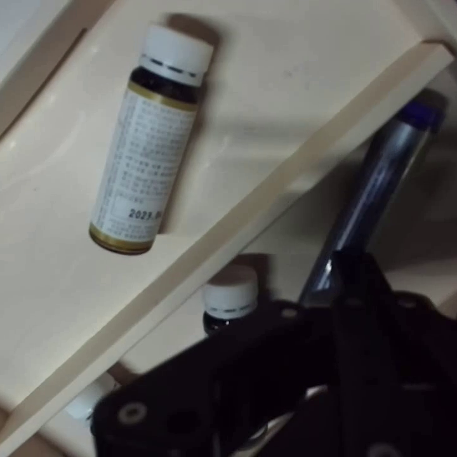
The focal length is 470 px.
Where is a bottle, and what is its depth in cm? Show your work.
Pixel: (159, 103)
Opposite edges: (116, 251), (180, 33)
Size in pixels = sqrt((180 - 116)**2 + (251 - 33)**2) = 227 px
Real size ~ 7.6 cm
Distance = focal length * real size / size in pixels = 470 * 7.6 / 227 = 15.7 cm
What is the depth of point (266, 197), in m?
0.169
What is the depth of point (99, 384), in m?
0.207
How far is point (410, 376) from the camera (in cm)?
10.8
